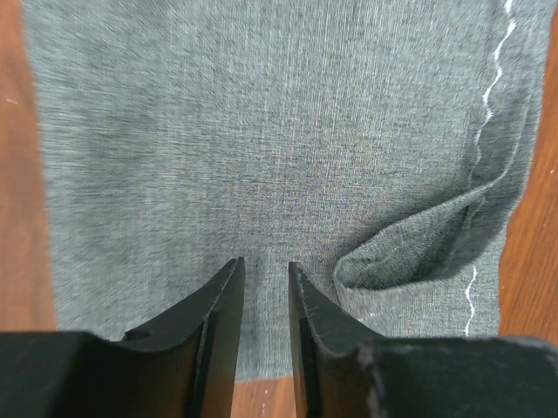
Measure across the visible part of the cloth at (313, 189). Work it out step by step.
Physical size ~ 24.6 cm
Opposite edges: (46, 189), (522, 189)
Size in pixels = 522 - 46 = 476 px
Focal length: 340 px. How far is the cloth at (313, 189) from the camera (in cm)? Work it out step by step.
Depth = focal length * physical size / size in pixels = 340 * 24.6 / 476 = 17.6 cm
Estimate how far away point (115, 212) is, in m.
0.16
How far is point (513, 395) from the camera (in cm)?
3.0
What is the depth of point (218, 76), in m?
0.16
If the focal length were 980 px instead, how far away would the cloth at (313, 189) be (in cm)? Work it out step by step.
Depth = focal length * physical size / size in pixels = 980 * 24.6 / 476 = 50.6 cm
